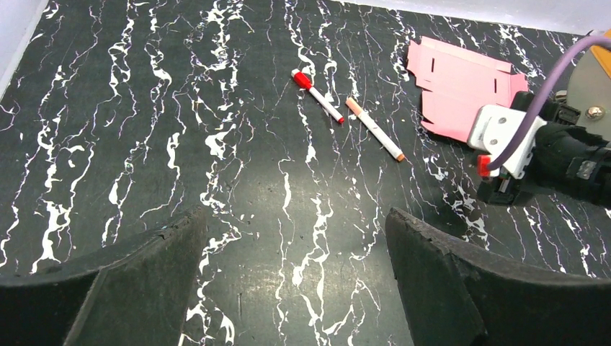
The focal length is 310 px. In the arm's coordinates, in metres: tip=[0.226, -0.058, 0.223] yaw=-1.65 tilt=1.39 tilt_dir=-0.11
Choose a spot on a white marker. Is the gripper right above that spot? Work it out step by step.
White marker: pixel (362, 114)
Spot straight below the gripper: (258, 289)
Offset right in the image ~ 0.136 m
Offset up in the image ~ 0.250 m
Image right, in the arm's axes = (cos(yaw), sin(yaw)) = (cos(-1.65), sin(-1.65)) = (-0.079, -0.997)
Image up, in the arm's axes = (-sin(yaw), cos(yaw)) = (0.997, -0.079)
Move = offset right * image right + offset up * image up = 0.136 * (-0.079, -0.997) + 0.250 * (0.997, -0.079) = (0.239, -0.155) m
Goal = tip + move = (0.226, -0.058) + (0.239, -0.155) = (0.465, -0.213) m
Distance to move = sqrt(0.239**2 + (-0.155)**2) = 0.285 m
Lined up (within 0.02 m)? 0.285 >= 0.02, so no
